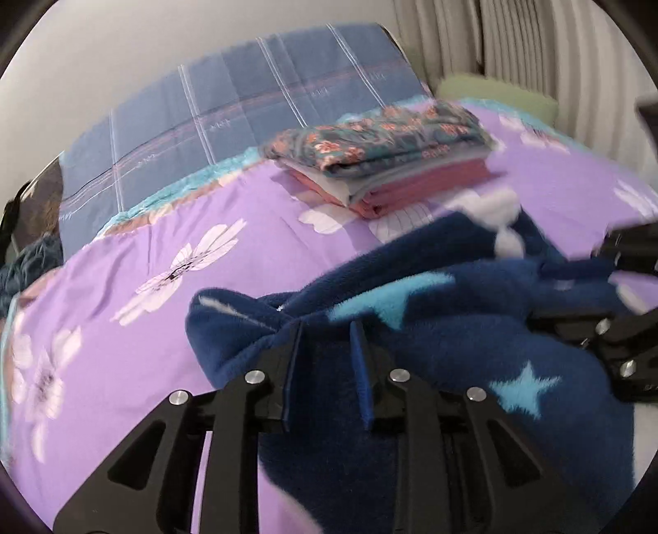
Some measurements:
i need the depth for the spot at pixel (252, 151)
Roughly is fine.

635 millimeters.

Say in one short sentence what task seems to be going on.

Fabric items seem to be getting folded and stacked on a bed.

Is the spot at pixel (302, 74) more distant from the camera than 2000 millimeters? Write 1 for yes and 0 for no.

0

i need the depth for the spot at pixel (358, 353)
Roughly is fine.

90 millimeters.

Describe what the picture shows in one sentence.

Black gripper jaws are at a navy fleece item with stars on a purple flowered bedspread, with a small stack of folded fabrics and a blue plaid pillow or cloth behind it.

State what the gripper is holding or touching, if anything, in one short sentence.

The gripper appears to be touching a navy fleece item with light blue stars.

